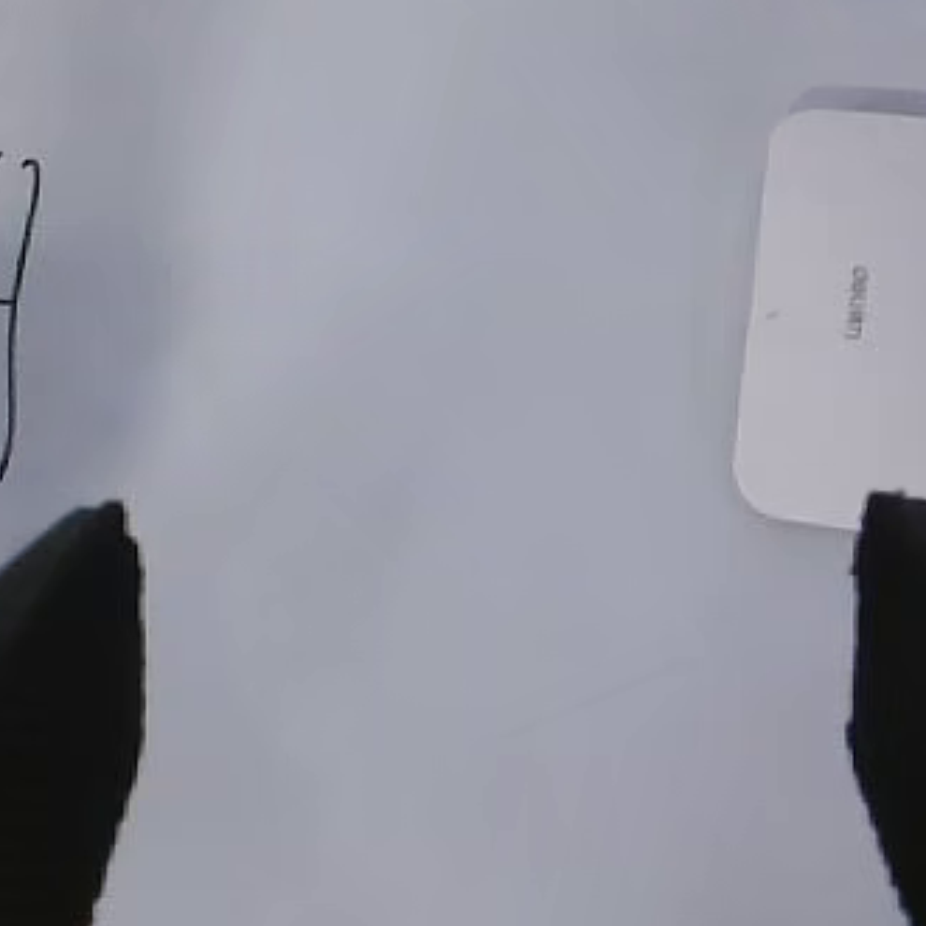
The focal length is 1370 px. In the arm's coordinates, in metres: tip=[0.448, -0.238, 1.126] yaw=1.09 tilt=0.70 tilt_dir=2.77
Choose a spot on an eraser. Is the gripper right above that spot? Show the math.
Eraser: at (860, 312)
Where the gripper would land: (571, 646)
Offset right in the image ≈ 0.092 m
Offset up in the image ≈ 0.099 m
Image right, in the arm's axes = (cos(yaw), sin(yaw)) = (cos(1.09), sin(1.09)) = (0.462, 0.887)
Image up, in the arm's axes = (-sin(yaw), cos(yaw)) = (-0.887, 0.462)
Move = offset right · image right + offset up · image up = 0.092 · (0.462, 0.887) + 0.099 · (-0.887, 0.462) = (-0.045, 0.127) m
Goal = tip + move = (0.448, -0.238) + (-0.045, 0.127) = (0.403, -0.111) m
Distance to move = √((-0.045)² + 0.127²) = 0.135 m
Lined up (within 0.02 m)? 0.135 ≥ 0.02, so no
